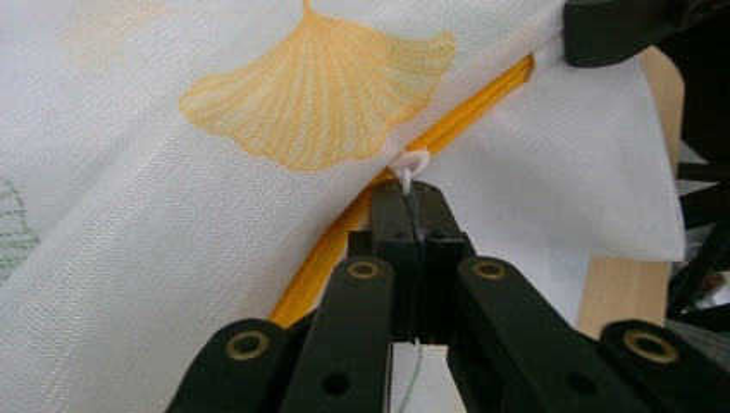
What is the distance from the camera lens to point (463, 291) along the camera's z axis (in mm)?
69

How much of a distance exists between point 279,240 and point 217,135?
1.20 inches

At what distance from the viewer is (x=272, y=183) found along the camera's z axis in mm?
95

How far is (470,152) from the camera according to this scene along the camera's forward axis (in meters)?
0.140

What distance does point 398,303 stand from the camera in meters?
0.083

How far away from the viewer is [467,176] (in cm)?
14.3

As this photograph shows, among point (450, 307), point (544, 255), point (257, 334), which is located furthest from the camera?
point (544, 255)

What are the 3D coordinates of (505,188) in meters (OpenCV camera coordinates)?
(0.056, -0.007, 0.150)

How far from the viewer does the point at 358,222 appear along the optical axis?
0.366 feet

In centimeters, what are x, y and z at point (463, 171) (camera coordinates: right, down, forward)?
(3.8, -1.4, 14.2)

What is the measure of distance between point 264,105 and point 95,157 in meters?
0.055

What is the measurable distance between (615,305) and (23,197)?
24.5 centimetres

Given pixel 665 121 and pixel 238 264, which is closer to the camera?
pixel 238 264

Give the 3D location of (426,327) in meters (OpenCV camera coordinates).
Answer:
(0.014, 0.028, 0.085)

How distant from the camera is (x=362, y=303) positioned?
6.4cm

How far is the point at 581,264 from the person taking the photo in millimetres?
184

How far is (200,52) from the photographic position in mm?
130

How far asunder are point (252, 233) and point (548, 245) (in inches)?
5.22

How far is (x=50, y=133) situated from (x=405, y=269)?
108mm

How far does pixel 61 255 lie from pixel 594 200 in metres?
0.183

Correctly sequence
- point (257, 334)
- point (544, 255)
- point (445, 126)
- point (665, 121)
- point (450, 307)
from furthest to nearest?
point (665, 121) → point (544, 255) → point (445, 126) → point (450, 307) → point (257, 334)

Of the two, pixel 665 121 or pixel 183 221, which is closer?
pixel 183 221

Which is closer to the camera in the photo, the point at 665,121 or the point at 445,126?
the point at 445,126
